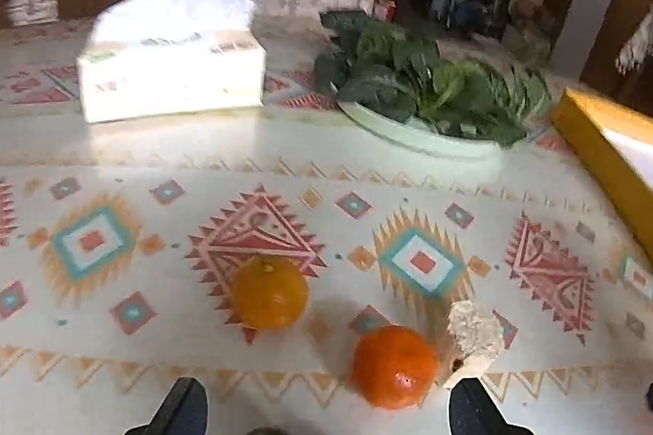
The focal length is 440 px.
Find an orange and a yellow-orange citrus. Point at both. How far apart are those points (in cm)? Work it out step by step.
Orange: pixel (394, 367), depth ≈ 16.5 cm
Yellow-orange citrus: pixel (270, 291), depth ≈ 18.1 cm
Offset across the image ≈ 5.7 cm
Depth offset = 18.1 - 16.5 = 1.6 cm
Distance = √(offset across the image² + depth offset²) = √(5.7² + 1.6²) = 5.9 cm
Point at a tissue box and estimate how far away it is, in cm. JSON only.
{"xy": [170, 63], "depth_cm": 27.7}
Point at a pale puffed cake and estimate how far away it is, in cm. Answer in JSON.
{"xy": [475, 334], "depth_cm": 18.6}
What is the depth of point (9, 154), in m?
0.255
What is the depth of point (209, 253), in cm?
22.4
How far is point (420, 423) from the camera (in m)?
0.179
